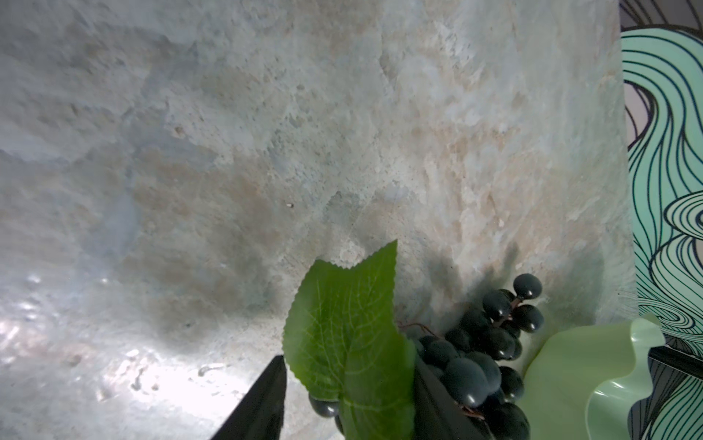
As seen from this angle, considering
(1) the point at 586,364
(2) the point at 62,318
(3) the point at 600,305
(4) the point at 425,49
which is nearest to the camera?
(2) the point at 62,318

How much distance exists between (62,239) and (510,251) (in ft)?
0.843

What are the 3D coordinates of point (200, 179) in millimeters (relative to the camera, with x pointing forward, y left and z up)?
(88, 52, 15)

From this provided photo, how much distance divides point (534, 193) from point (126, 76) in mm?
259

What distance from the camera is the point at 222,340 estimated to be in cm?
10.2

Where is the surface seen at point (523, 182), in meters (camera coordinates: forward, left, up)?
(0.193, -0.138, 0.032)

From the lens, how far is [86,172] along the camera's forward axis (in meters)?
0.073

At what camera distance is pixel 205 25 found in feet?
0.262

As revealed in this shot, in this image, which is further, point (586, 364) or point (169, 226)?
point (586, 364)

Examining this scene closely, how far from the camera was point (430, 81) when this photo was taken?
12.9 centimetres

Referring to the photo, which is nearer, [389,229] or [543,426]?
[389,229]

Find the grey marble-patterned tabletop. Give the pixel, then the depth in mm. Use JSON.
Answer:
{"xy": [182, 380], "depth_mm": 97}

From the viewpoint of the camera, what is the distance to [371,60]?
11.1 centimetres

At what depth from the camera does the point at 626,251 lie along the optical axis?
373 millimetres

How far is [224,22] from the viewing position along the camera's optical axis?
8.2 cm

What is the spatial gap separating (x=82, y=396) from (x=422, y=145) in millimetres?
170

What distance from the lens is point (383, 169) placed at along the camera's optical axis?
12.5 cm

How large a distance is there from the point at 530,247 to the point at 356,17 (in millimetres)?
221
